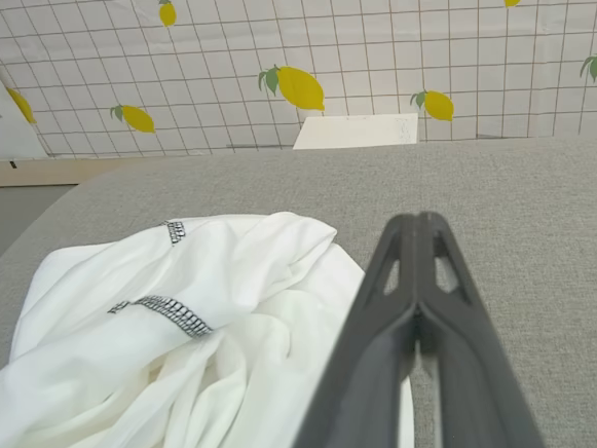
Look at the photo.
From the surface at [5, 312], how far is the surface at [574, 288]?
around 35.8 cm

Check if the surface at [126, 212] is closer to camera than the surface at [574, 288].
no

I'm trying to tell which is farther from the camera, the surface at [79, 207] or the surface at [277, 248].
the surface at [79, 207]

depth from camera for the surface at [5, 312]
around 37.0 cm

